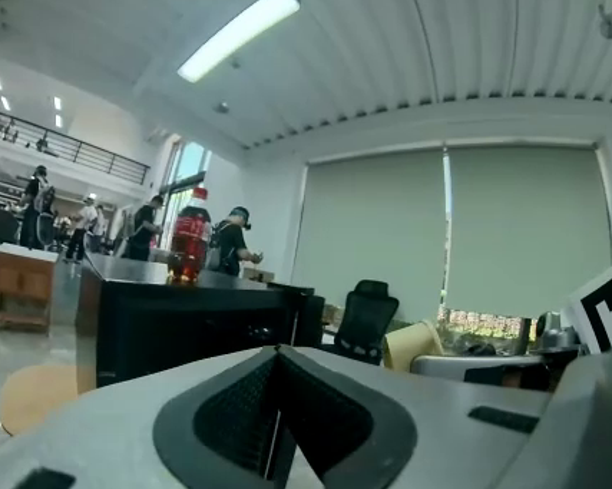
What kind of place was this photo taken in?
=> A large indoor workspace
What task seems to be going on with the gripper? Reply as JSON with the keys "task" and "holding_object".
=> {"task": "unclear, the gripper is empty above or near a desk area", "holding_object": false}
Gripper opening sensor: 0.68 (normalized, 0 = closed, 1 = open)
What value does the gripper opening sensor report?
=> The gripper opening sensor reports 0.68.
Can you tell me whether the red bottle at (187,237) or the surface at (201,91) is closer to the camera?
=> The red bottle at (187,237).
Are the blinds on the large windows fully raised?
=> No, the blinds are pulled most of the way down.
